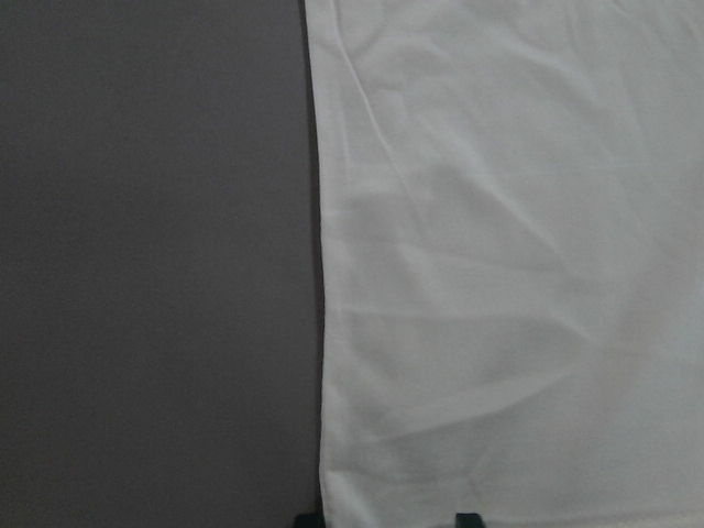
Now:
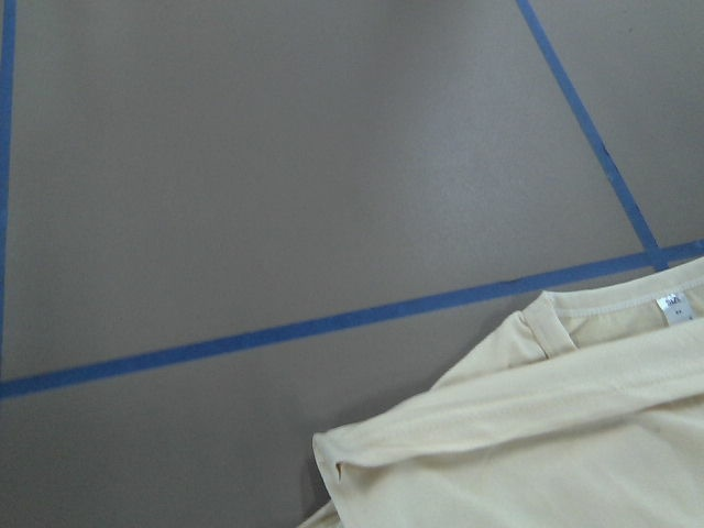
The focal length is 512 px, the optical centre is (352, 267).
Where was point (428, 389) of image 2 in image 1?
out of view
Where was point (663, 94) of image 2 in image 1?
out of view
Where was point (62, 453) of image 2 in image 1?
out of view
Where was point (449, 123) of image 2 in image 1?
out of view
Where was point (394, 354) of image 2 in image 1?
out of view
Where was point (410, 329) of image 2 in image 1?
out of view
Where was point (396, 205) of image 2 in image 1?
out of view
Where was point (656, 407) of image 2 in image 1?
out of view
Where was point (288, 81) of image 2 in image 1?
out of view
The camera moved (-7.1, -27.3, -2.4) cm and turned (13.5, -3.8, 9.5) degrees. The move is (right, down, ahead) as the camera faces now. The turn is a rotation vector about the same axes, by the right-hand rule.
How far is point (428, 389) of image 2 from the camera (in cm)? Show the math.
Same point in image 1: out of view, so can't triangulate
Depth by eye: about 28.5 cm
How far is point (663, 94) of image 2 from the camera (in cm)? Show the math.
Same point in image 1: out of view, so can't triangulate
Depth by eye: about 37.3 cm
